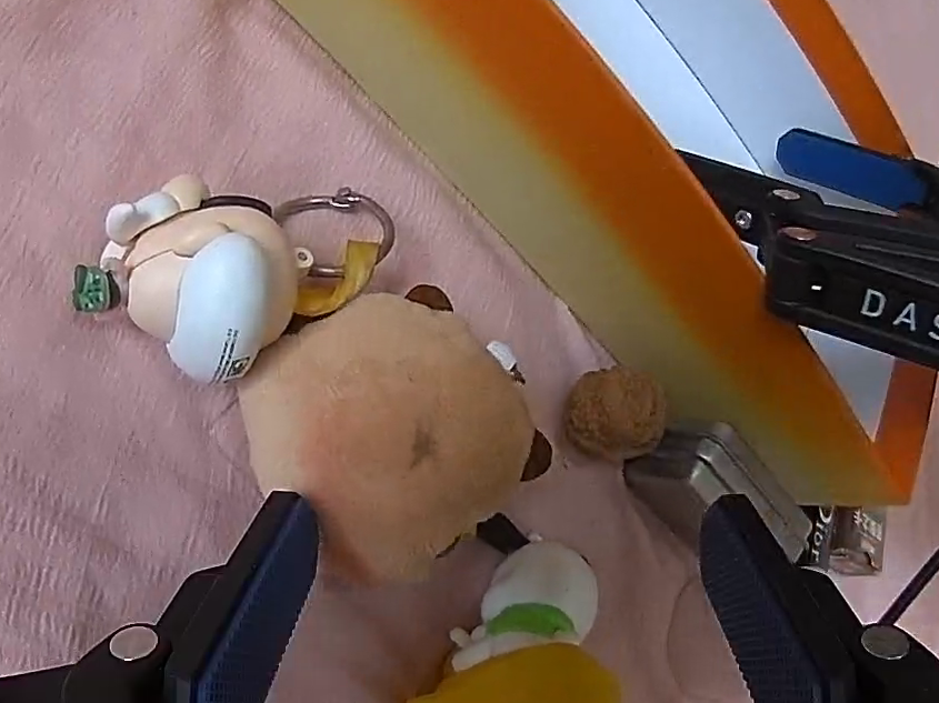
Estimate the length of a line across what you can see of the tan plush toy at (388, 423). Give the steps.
True size: about 4.7 cm
Endpoints: (305, 327), (476, 525)
Size in pixels = sqrt((476 - 305)^2 + (525 - 327)^2) = 262 px
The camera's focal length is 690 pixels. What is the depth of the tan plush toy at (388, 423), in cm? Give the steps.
Depth = focal length * true size / size in pixels = 690 * 4.7 / 262 = 12.4 cm
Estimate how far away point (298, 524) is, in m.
0.104
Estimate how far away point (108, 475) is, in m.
0.110
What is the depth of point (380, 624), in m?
0.138
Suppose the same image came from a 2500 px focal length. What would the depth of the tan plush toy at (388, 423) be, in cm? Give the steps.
Depth = focal length * true size / size in pixels = 2500 * 4.7 / 262 = 44.8 cm
